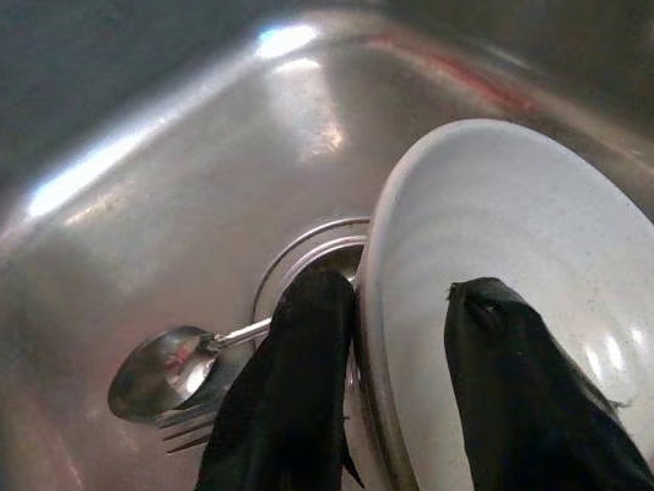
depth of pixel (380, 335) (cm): 8.6
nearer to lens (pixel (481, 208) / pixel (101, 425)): pixel (481, 208)
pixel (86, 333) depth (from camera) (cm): 24.5
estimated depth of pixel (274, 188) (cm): 27.1
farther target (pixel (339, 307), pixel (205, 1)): pixel (205, 1)
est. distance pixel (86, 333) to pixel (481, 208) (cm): 19.4
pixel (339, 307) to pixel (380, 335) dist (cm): 1.0
